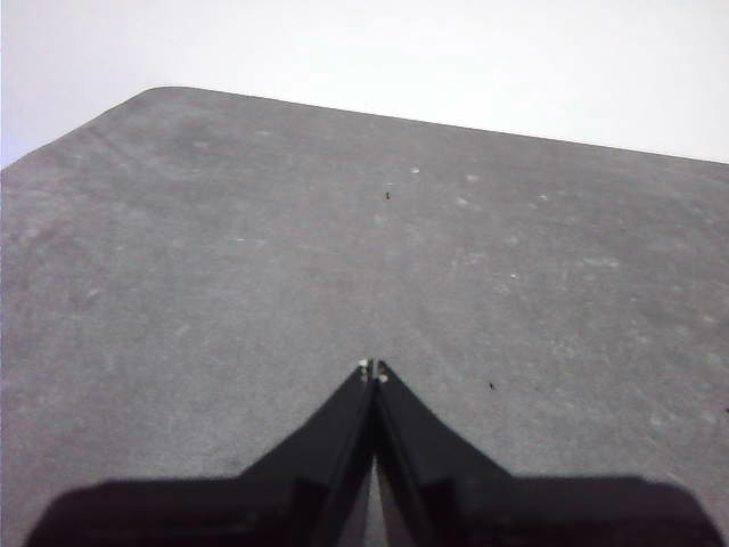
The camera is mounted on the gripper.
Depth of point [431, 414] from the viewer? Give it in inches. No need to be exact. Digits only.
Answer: 4
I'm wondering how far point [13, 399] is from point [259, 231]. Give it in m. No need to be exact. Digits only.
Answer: 0.21
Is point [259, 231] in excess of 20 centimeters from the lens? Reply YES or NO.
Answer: YES
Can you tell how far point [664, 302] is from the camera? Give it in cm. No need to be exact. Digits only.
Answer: 41
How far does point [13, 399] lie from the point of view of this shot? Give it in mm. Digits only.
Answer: 256
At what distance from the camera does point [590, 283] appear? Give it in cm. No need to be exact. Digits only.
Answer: 42
